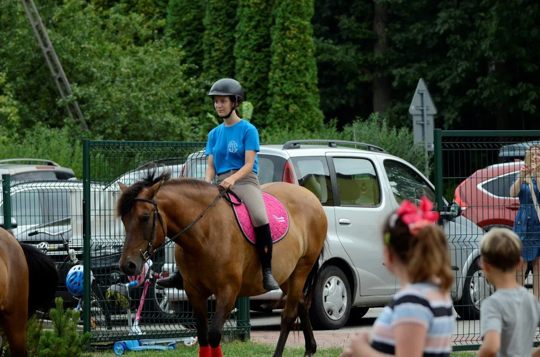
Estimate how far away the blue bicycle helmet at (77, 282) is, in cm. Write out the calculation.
Endpoints: (91, 271), (74, 296)
Real span ≈ 33.1 cm
Span in pixels = √((91 - 74)² + (296 - 271)²) = 30 px
Focal length ≈ 1750 px
Distance from the camera = focal length × real span / span in pixels = 1750 × 33.1 / 30 = 1930.8 cm
